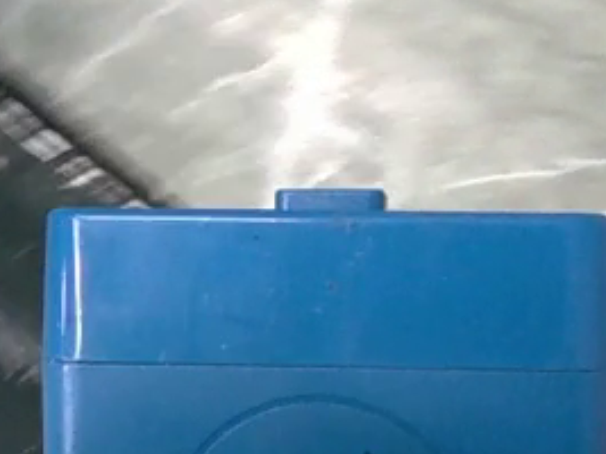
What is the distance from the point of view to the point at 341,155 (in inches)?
10.22

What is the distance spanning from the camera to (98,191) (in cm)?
29.3

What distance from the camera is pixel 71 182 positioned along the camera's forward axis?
29.6cm

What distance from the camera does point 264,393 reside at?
0.095m

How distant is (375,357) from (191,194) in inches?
7.59

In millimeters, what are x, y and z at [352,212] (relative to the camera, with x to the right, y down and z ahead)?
(5, -1, 98)

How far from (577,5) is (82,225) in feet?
0.521

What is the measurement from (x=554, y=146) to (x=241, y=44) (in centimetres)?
8.6

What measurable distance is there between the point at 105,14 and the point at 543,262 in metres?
0.208

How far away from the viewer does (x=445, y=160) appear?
24.8 centimetres

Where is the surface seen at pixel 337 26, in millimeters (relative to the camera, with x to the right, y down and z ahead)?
(9, -50, 251)

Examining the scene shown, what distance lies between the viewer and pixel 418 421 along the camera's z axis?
9.3cm

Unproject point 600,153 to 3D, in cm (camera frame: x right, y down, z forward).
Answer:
(7.1, -1.8, 23.2)

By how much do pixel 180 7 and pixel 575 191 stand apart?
11.4cm

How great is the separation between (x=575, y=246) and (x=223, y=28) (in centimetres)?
18.5

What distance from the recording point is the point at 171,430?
0.318 ft

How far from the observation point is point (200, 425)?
0.096 meters

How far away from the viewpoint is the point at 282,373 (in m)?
0.095
